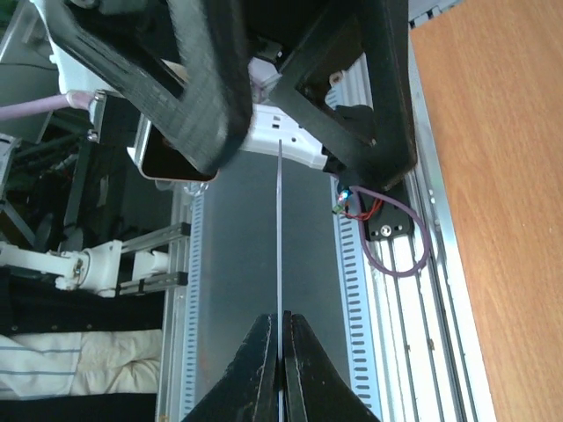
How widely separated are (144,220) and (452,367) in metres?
2.542

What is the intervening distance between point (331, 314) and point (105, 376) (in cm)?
64.2

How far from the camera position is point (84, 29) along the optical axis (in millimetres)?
92

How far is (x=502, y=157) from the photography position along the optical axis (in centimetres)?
42.6

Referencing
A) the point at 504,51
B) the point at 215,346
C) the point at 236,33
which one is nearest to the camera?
the point at 236,33

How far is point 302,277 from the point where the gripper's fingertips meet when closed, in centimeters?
48.3

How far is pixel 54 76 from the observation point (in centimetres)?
72.8

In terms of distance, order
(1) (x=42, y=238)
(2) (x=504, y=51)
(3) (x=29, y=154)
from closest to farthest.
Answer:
(2) (x=504, y=51)
(1) (x=42, y=238)
(3) (x=29, y=154)

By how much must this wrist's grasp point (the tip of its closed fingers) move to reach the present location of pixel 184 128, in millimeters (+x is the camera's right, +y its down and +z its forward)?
(-22, -52, -16)

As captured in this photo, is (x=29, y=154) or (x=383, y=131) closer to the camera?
(x=383, y=131)

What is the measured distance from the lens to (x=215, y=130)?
69mm

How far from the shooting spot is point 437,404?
40.2cm

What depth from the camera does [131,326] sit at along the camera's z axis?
0.949 m

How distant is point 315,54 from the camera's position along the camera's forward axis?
13.8cm

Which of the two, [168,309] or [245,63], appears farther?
[168,309]

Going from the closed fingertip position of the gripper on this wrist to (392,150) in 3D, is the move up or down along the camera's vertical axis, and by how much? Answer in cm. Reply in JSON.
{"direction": "up", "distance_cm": 5.2}

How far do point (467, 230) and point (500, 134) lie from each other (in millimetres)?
130

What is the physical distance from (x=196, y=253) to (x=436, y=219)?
50.4 centimetres

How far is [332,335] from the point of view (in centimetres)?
50.9

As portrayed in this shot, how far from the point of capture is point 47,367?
2.493 ft

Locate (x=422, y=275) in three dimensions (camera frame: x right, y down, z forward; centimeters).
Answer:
(18.8, 8.8, 45.2)

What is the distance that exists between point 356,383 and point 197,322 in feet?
1.195

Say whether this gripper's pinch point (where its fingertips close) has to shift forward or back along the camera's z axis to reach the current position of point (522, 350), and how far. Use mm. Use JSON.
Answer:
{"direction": "forward", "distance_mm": 269}

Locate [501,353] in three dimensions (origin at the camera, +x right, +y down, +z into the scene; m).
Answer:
(0.245, 0.160, 0.376)

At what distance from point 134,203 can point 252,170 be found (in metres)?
2.353

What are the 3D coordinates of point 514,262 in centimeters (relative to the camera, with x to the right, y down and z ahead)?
(26.8, 6.2, 39.0)
